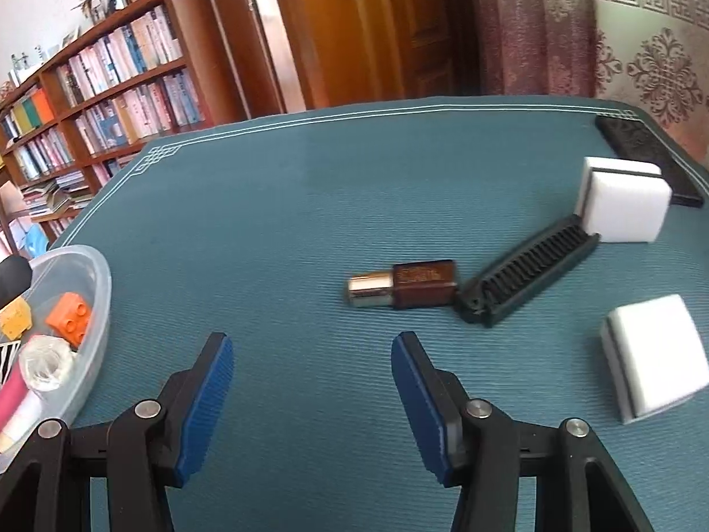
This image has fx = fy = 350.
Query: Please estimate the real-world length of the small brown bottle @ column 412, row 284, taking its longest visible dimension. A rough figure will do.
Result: It measures roughly 6 centimetres.
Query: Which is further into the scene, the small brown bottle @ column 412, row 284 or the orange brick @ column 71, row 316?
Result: The orange brick is more distant.
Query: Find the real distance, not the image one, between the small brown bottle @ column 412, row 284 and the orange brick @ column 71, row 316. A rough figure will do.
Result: Around 23 centimetres.
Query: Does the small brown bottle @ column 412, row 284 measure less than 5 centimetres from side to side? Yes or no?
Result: yes
